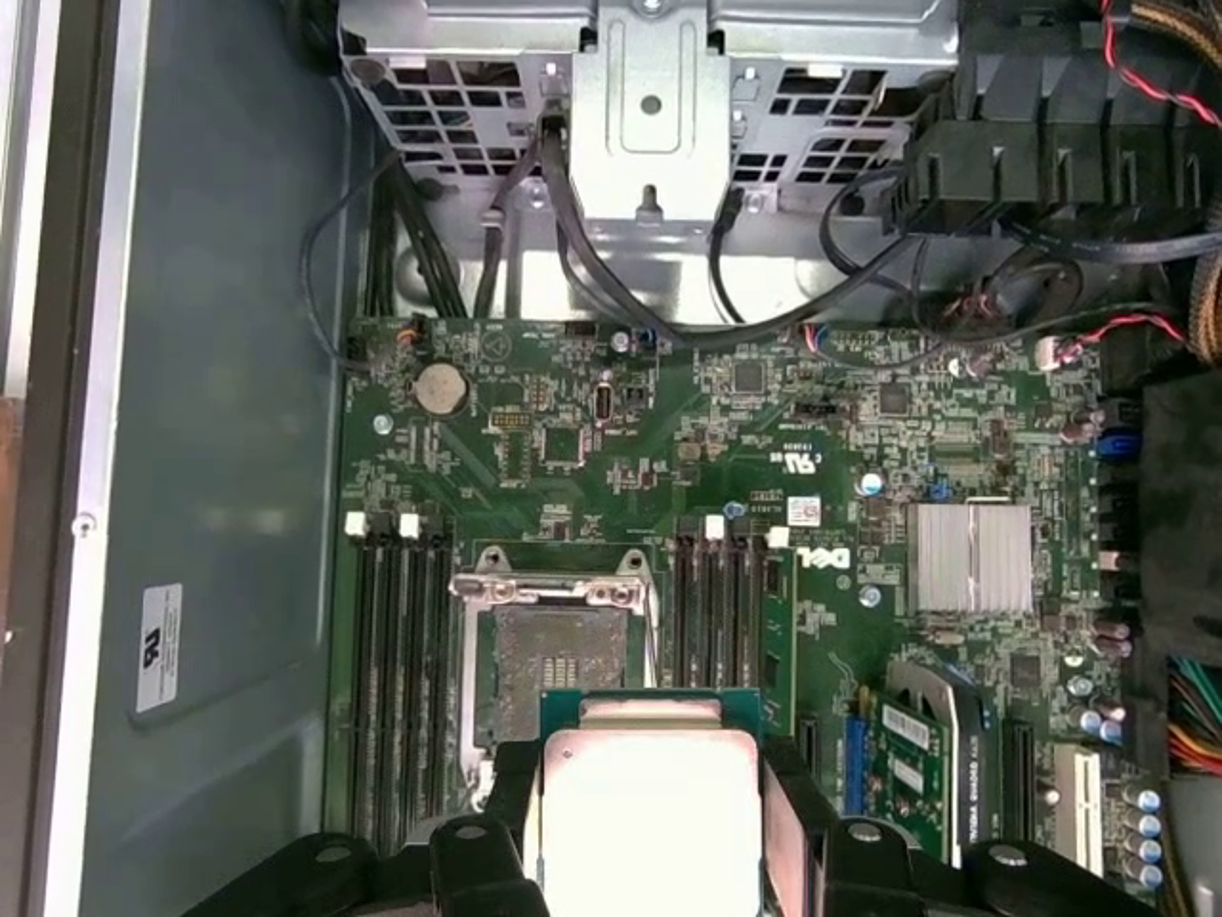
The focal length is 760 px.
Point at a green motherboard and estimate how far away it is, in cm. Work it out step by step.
Pixel: (583, 505)
Edge pixels: (334, 582), (1096, 594)
Size in pixels = sqrt((1096 - 334)^2 + (594 - 582)^2) = 762 px
True size: about 30.0 cm
Distance from the camera = focal length * true size / size in pixels = 760 * 30.0 / 762 = 29.9 cm
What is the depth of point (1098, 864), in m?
0.274
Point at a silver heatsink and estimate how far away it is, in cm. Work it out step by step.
Pixel: (969, 549)
Edge pixels: (909, 558), (1032, 558)
Size in pixels = 1032 - 909 = 123 px
True size: about 4.7 cm
Distance from the camera = focal length * true size / size in pixels = 760 * 4.7 / 123 = 29.0 cm
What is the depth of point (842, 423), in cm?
30.2
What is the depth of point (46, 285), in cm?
15.5
